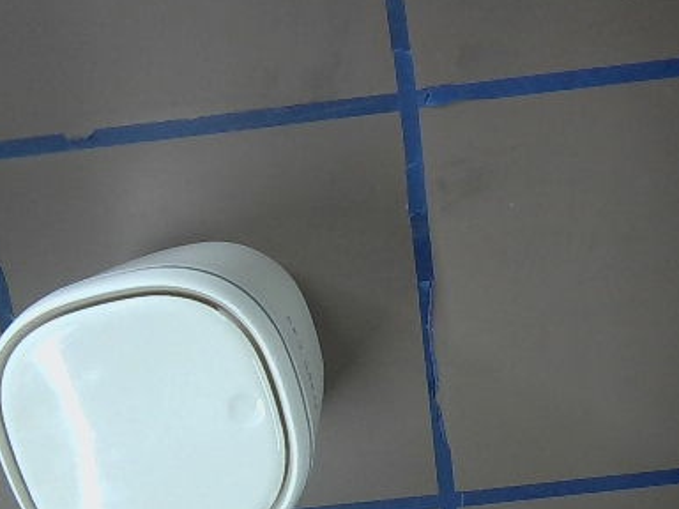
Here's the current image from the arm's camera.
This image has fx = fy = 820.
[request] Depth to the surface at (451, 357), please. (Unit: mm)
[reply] 472
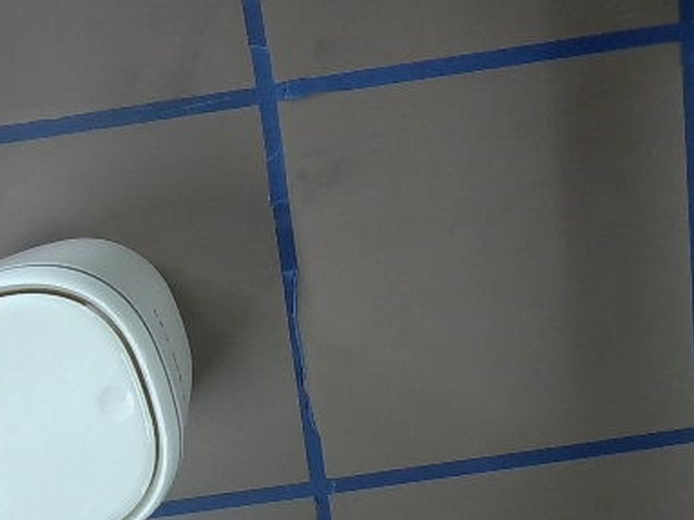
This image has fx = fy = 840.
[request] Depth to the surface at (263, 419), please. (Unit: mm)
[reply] 501
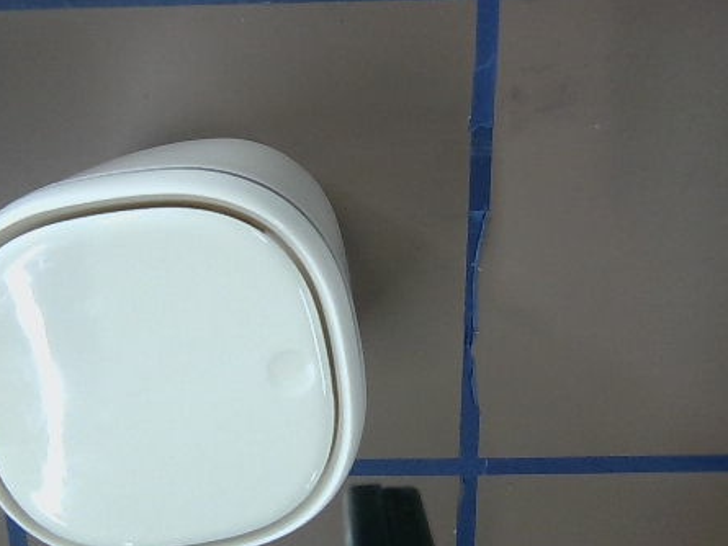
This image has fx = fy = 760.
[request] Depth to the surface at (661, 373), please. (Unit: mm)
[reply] 388
